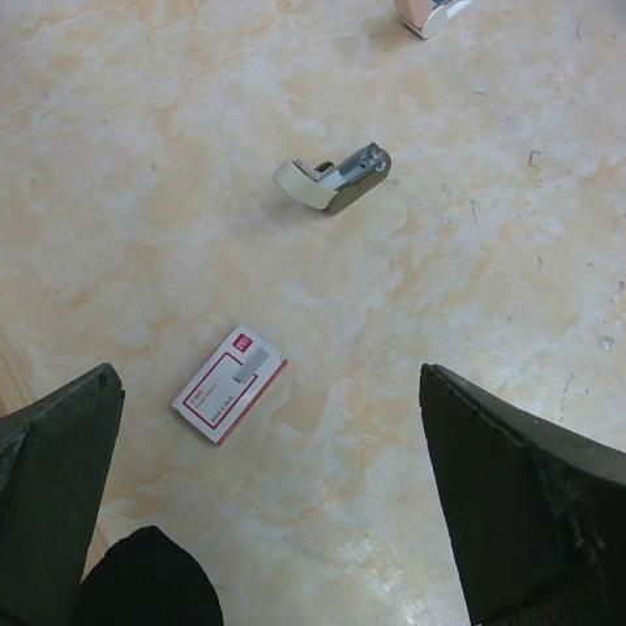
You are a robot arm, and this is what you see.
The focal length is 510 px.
The red-and-white box at x=244, y=365 is on the left or the right of the end effector?
Left
Measured only along the gripper's pointing direction, how far away from the fingertips is the red-and-white box at x=244, y=365 (cm)? A rough figure will do.
10cm
